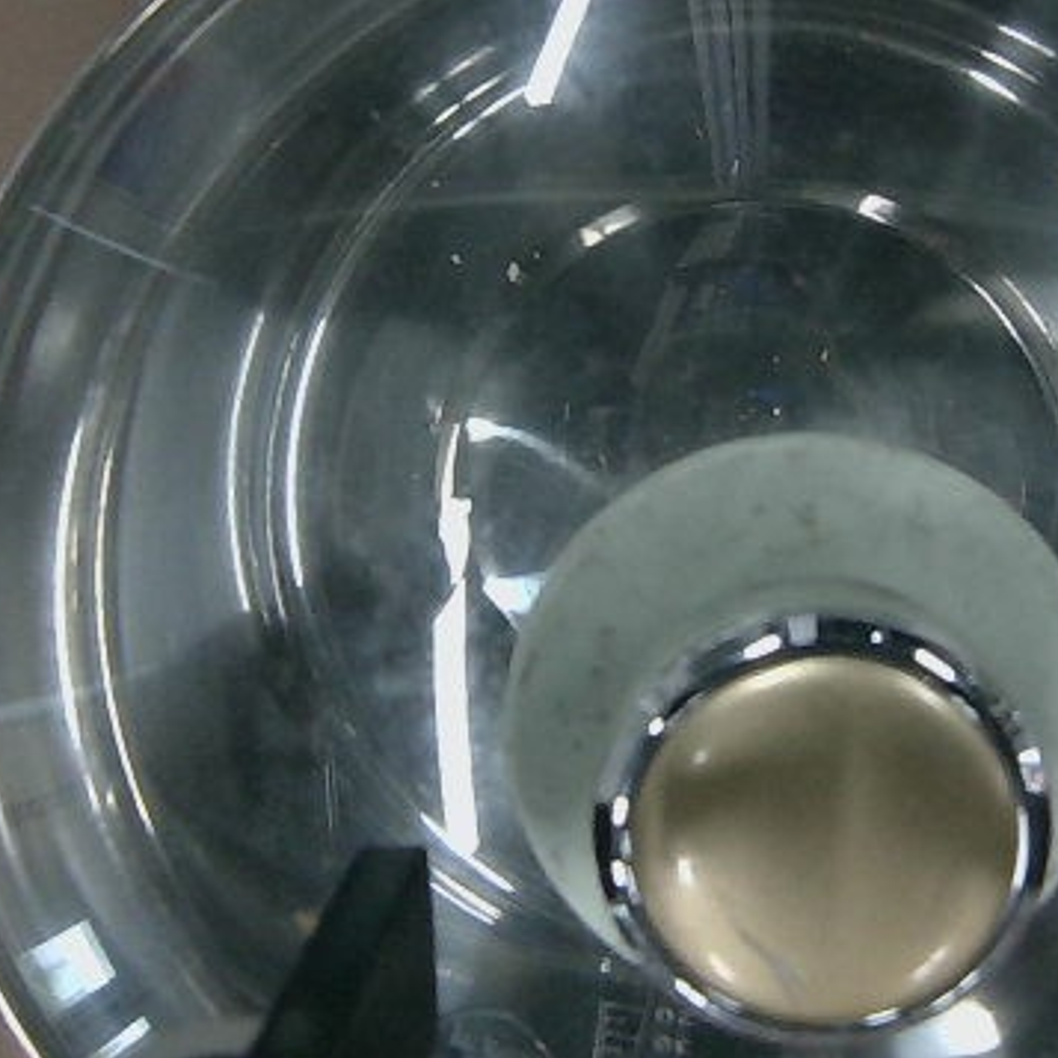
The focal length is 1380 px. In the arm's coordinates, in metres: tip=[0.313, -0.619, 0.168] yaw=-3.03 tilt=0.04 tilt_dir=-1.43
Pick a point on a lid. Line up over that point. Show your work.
Lid: pixel (899, 191)
Going straight down, the gripper lands at: (818, 872)
Gap right in the image ~ 0.025 m
Gap up in the image ~ 0.086 m
Image right, in the arm's axes = (cos(yaw), sin(yaw)) = (cos(-3.03), sin(-3.03)) = (-0.994, -0.111)
Image up, in the arm's axes = (-sin(yaw), cos(yaw)) = (0.111, -0.994)
Move = gap right * image right + gap up * image up = 0.025 * (-0.994, -0.111) + 0.086 * (0.111, -0.994) = (-0.015, -0.088) m
New position = tip + move = (0.313, -0.619) + (-0.015, -0.088) = (0.298, -0.707) m
Distance to move = sqrt((-0.015)**2 + (-0.088)**2) = 0.089 m
Lined up before moving (within 0.02 m)? 0.089 >= 0.02, so no
